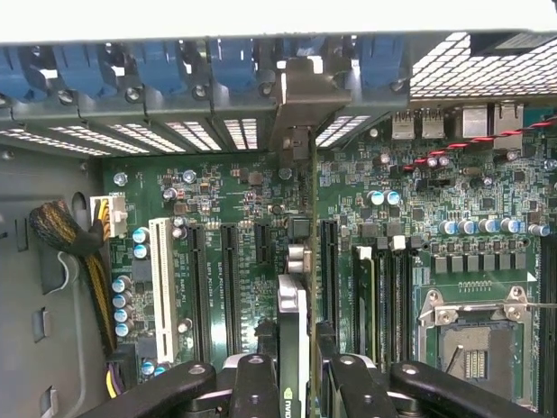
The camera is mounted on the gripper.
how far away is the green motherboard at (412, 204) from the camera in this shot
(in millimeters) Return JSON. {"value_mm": 226}
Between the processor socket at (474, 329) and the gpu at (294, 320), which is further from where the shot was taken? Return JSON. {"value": "processor socket"}
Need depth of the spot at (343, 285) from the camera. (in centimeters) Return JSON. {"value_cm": 22.6}
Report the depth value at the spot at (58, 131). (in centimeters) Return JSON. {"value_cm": 12.9}
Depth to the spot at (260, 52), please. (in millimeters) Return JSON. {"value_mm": 108}
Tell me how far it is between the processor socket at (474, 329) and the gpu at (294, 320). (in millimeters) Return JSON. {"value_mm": 157}
